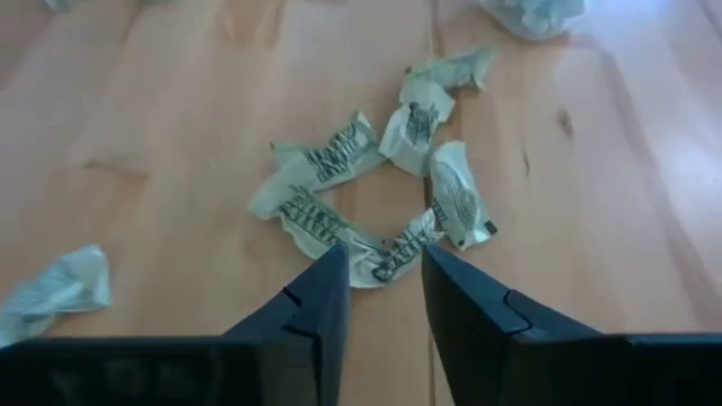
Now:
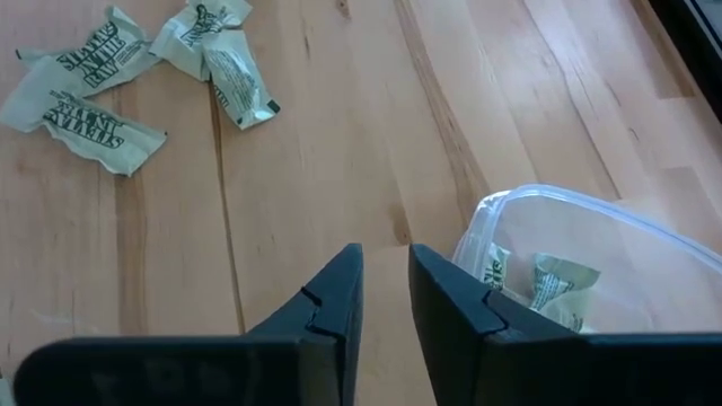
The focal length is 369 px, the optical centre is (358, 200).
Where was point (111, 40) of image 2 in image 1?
[349, 141]
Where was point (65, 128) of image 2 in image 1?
[296, 221]
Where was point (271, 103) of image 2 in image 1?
[488, 223]
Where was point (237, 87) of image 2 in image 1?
[456, 202]
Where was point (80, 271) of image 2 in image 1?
hidden
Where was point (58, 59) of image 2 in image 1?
[305, 156]
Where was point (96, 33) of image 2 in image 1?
[339, 133]
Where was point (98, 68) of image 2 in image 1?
[332, 166]
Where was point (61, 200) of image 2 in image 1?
[277, 292]
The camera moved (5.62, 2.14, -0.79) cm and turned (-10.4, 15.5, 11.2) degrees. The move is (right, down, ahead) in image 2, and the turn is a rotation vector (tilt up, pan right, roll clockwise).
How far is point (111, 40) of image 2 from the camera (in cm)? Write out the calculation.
In image 1: (349, 141)
Lens distortion: small
Corrected for the turn = (349, 141) rotated by (10.4, -15.5, -11.2) degrees = (224, 78)
Disparity in x = 224 − 111 = 113 px
Pixels from centre = 224 − 358 = -134 px
Depth = (focal length × move right − pixels from centre × move ahead) / disparity = (369 × 5.62 − (-134) × (-0.79)) / 113 = (2073.78 − 105.86) / 113 = 1967.92 / 113 = 17.4 cm
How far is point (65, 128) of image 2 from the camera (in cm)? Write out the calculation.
In image 1: (296, 221)
Lens distortion: small
Corrected for the turn = (296, 221) rotated by (10.4, -15.5, -11.2) degrees = (185, 176)
Disparity in x = 185 − 65 = 120 px
Pixels from centre = 185 − 358 = -173 px
Depth = (focal length × move right − pixels from centre × move ahead) / disparity = (369 × 5.62 − (-173) × (-0.79)) / 120 = (2073.78 − 136.67) / 120 = 1937.11 / 120 = 16.1 cm
